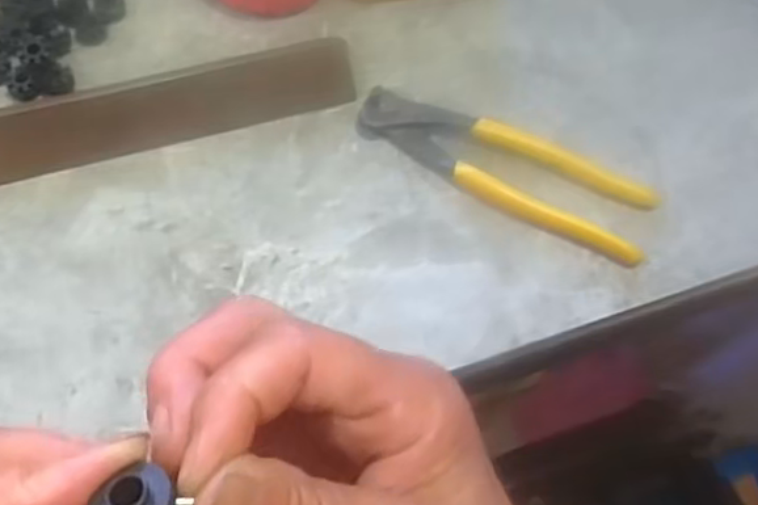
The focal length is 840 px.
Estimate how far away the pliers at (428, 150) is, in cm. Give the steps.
Edge pixels: (356, 123), (641, 250)
True span parallel to the image plane ≈ 17.4 cm
Span in the image = √((641 − 356)² + (250 − 123)²) = 312 px
Distance = focal length × true span ÷ span in the image = 840 × 17.4 ÷ 312 = 46.8 cm
